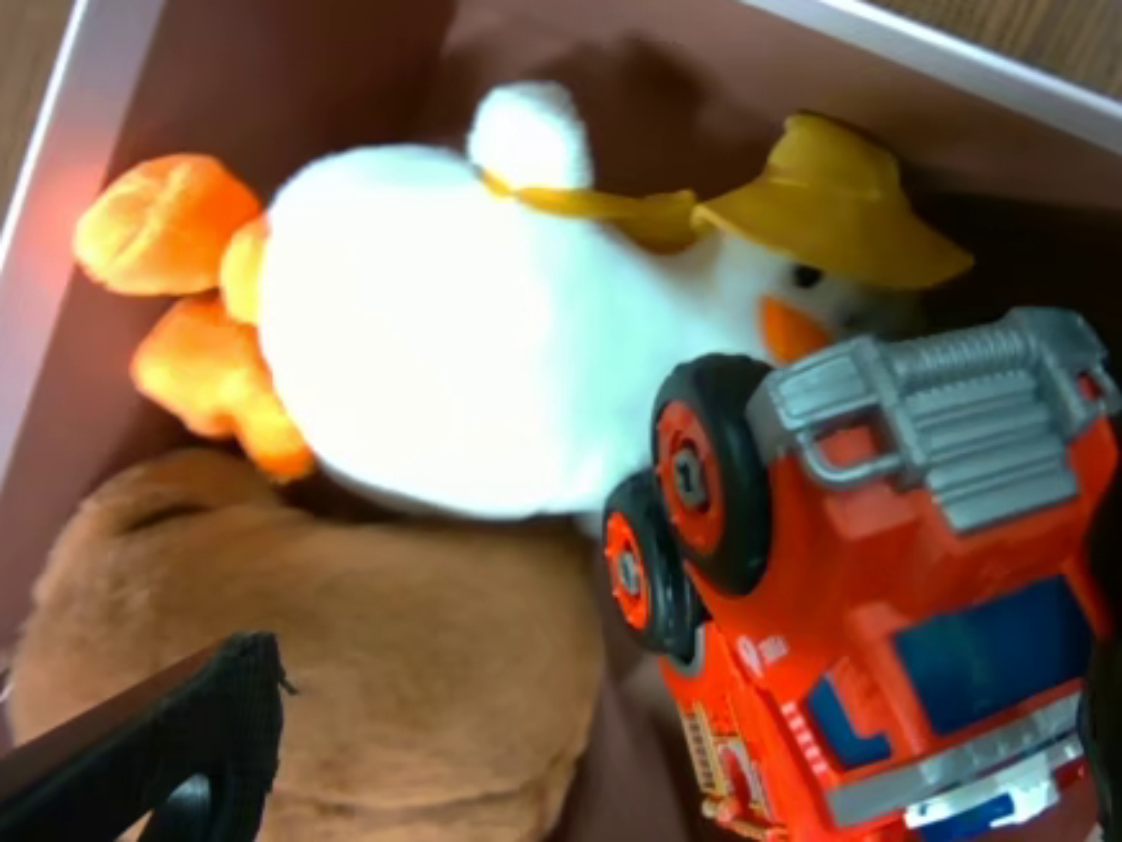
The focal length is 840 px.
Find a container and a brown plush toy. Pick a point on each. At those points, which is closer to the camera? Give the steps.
Container: at (276, 32), depth ≈ 16.0 cm
Brown plush toy: at (353, 665), depth ≈ 13.8 cm
Depths: 13.8 < 16.0
Closer: brown plush toy
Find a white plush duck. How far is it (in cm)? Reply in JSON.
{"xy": [456, 302], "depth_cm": 13.7}
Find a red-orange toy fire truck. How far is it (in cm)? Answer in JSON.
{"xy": [917, 611], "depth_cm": 10.8}
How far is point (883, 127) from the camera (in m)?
0.143
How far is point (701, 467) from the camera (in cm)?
11.9
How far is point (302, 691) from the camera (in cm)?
13.4
